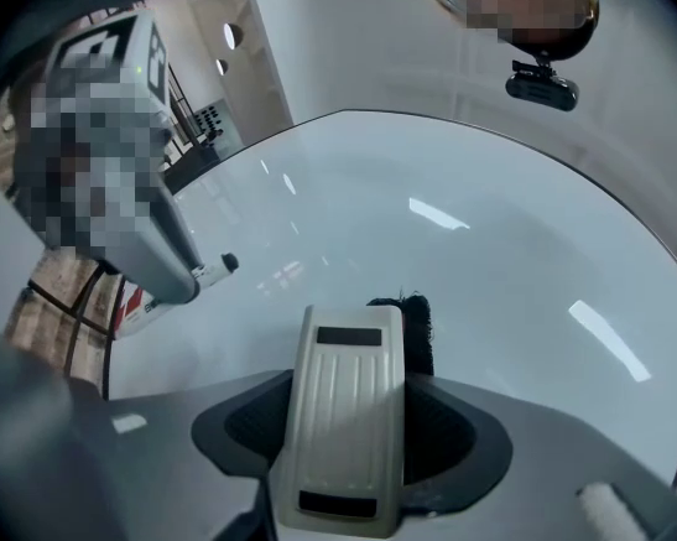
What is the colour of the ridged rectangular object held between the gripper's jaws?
The ridged rectangular object is cream.
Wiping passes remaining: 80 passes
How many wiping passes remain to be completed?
There are 80 passes remaining.
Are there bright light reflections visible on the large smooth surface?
Yes, several bright light reflections are visible on the surface.
What is the depth value of the eraser at 344,420 in mm? Answer in a sentence.
The camera sees the eraser at 344,420 at a depth of 66 millimeters.
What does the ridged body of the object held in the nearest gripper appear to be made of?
It appears to be plastic.
